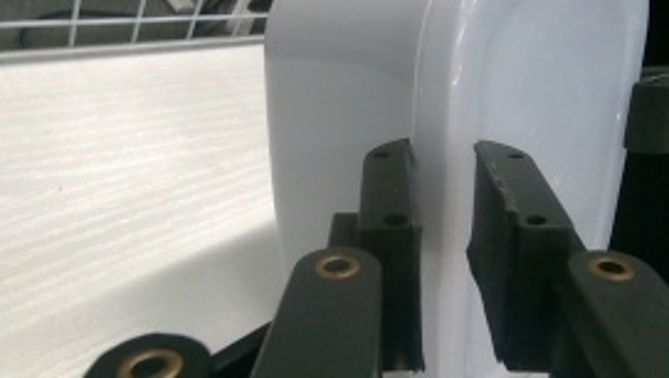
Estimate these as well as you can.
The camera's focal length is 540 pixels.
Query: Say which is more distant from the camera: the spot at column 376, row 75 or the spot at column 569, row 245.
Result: Comparing the spot at column 376, row 75 with the spot at column 569, row 245, the object at greater depth is the spot at column 376, row 75.
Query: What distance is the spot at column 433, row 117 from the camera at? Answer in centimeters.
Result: The spot at column 433, row 117 is at a depth of 11.8cm.
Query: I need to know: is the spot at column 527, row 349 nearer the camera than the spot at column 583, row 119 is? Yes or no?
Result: Yes
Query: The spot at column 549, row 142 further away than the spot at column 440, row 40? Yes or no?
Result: Yes
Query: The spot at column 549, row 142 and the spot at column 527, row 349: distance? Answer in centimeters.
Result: Going straight from the spot at column 549, row 142 to the spot at column 527, row 349 covers 11.2cm.
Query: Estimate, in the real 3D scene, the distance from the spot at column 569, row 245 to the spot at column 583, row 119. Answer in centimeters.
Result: The spot at column 583, row 119 lies at a distance from the spot at column 569, row 245 of about 12.8cm.
